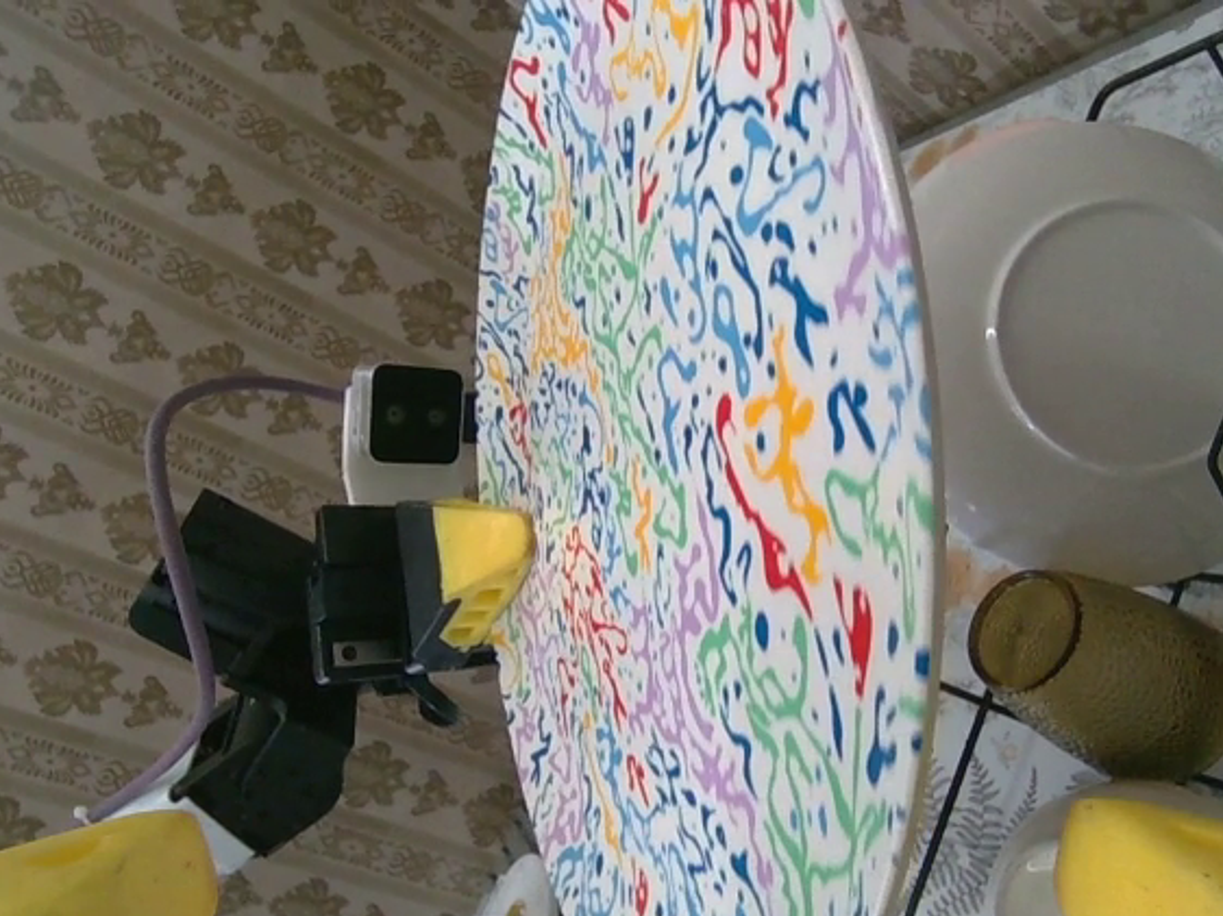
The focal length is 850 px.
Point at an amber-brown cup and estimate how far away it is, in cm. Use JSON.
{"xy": [1108, 664], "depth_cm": 29.3}
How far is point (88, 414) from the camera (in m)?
0.699
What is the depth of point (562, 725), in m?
0.258
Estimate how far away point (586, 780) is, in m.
0.237
